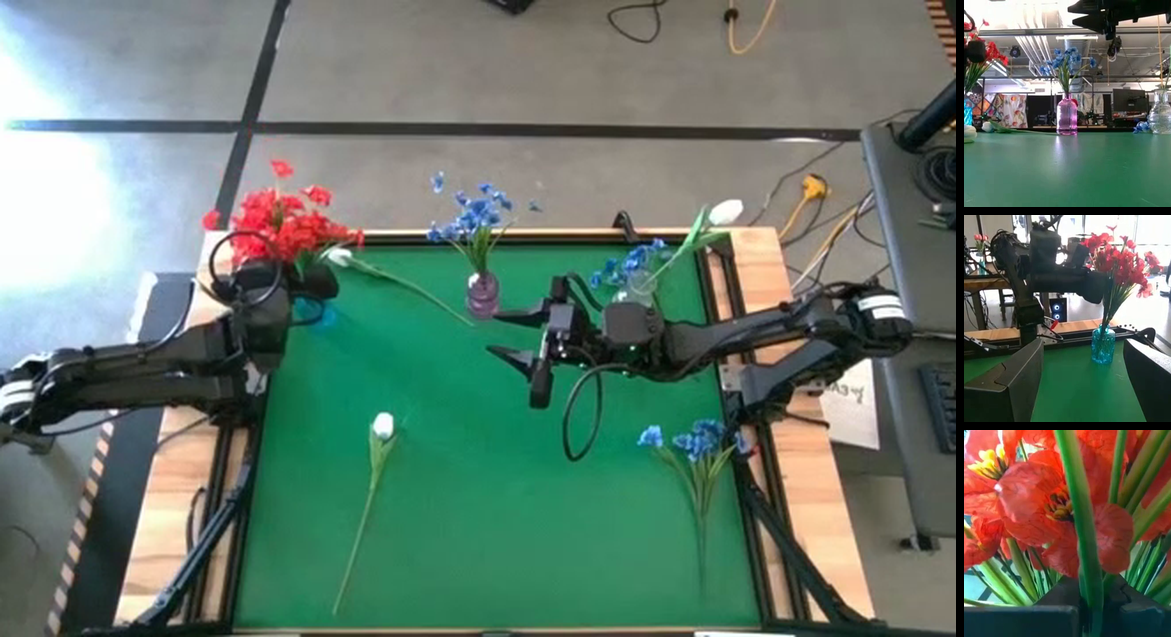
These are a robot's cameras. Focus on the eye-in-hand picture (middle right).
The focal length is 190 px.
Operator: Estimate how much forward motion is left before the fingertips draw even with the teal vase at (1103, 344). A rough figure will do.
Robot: 14 inches
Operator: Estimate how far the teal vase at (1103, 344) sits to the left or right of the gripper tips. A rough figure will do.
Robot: Right by 3 inches
